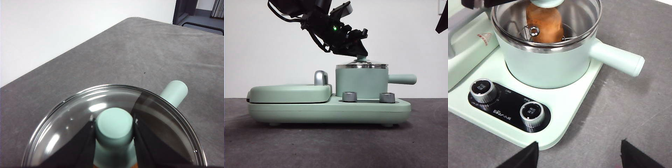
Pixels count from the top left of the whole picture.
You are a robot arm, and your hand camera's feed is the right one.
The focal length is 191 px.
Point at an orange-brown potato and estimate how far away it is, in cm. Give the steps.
Location: (544, 21)
Edge pixels: (527, 23), (561, 23)
Apparent size = 561 − 527 = 34 px
Real size ≈ 5.1 cm
Distance = focal length × real size / apparent size = 191 × 5.1 / 34 = 28.6 cm
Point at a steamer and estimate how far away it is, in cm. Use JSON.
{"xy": [551, 59], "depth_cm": 26.1}
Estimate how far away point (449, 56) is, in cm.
28.6
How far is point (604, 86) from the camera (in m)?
0.402
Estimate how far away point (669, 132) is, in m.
0.354
